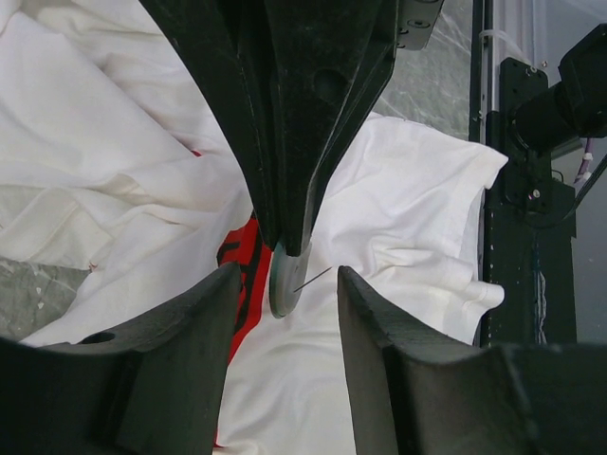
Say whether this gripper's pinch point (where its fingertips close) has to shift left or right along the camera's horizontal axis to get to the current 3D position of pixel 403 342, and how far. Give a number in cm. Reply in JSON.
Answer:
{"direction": "right", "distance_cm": 2.7}

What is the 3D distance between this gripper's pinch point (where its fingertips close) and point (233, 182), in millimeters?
125

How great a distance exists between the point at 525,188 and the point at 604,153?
0.569 ft

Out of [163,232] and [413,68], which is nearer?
[163,232]

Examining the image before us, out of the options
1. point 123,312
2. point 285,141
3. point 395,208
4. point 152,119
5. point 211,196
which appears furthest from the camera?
point 395,208

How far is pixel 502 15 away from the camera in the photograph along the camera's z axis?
49.6 cm

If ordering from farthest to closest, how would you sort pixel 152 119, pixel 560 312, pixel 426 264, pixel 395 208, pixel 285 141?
pixel 560 312 → pixel 395 208 → pixel 426 264 → pixel 152 119 → pixel 285 141

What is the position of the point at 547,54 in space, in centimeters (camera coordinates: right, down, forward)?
(33.8, -24.2, 50.5)

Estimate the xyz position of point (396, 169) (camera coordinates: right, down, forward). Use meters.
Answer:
(0.095, -0.061, 0.373)

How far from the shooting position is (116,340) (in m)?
0.073

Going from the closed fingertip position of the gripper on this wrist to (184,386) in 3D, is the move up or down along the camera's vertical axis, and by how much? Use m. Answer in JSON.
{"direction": "down", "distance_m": 0.018}

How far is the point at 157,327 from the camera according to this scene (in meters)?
0.083

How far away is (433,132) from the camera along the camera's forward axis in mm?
364

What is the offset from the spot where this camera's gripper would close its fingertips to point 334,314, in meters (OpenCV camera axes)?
(0.034, 0.056, 0.174)

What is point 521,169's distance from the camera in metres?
0.425

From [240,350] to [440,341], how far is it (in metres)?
0.230

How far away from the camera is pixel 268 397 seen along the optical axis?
0.942ft

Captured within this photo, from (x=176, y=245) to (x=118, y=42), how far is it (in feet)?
0.694

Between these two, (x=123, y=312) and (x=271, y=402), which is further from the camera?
(x=271, y=402)

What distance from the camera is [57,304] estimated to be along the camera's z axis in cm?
26.9

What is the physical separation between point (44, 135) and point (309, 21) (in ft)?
0.935

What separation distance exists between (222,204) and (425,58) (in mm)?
326

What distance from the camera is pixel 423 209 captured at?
379 millimetres

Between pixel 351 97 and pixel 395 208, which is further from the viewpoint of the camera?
pixel 395 208

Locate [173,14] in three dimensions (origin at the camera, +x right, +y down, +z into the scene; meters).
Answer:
(-0.025, -0.042, 0.072)

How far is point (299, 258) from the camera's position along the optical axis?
144 millimetres

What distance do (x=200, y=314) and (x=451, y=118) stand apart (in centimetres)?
41.6
